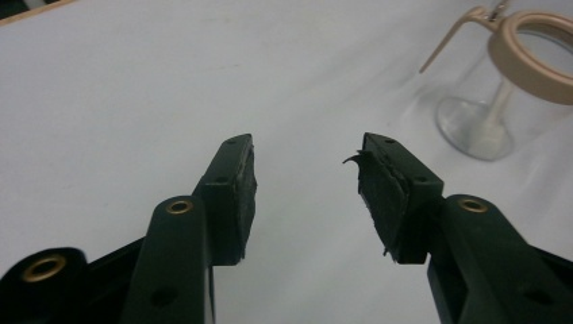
[request] Let me know the depth of pixel (256, 308).
[reply] 18.5cm
[request] Okay, how far behind pixel (281, 220) does pixel (354, 126) sit?
[reply] 5.2cm
[request] In three-dimensional space, how far apart are pixel (541, 100) and pixel (64, 77)?
[reply] 38.5cm
[request] Range to pixel (397, 230)?
[reply] 8.0cm
[request] the depth at pixel (296, 181)?
[reply] 23.3cm
[request] Is pixel (541, 100) or is pixel (64, 77) the farther one from the camera?
[reply] Pixel (64, 77)
